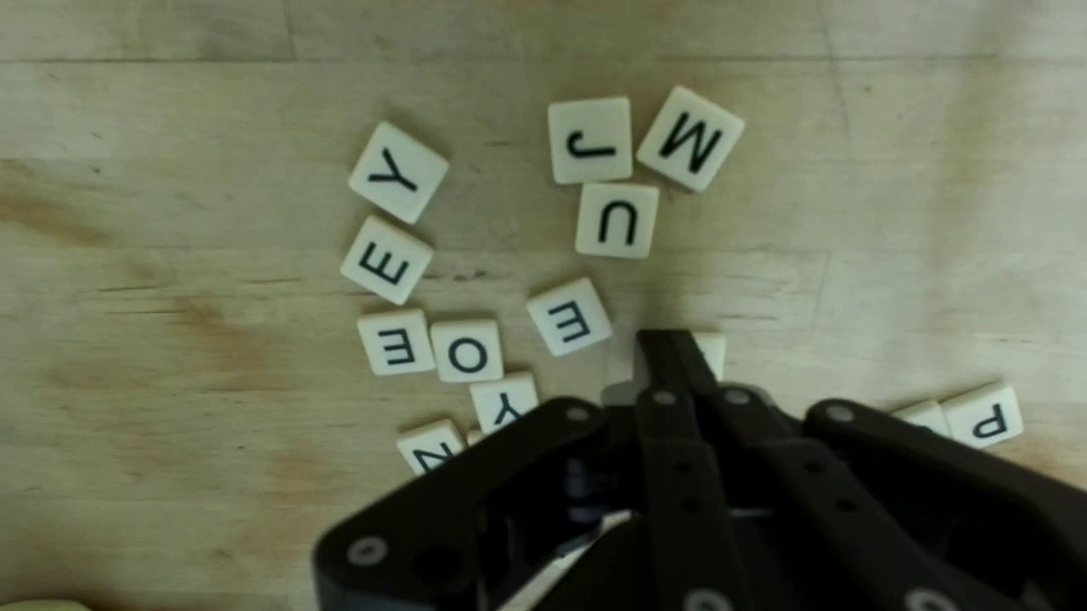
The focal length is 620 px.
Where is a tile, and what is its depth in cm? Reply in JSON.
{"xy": [696, 130], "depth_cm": 14.2}
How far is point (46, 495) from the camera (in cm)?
21.3
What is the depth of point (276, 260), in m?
0.167
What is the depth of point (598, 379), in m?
0.181
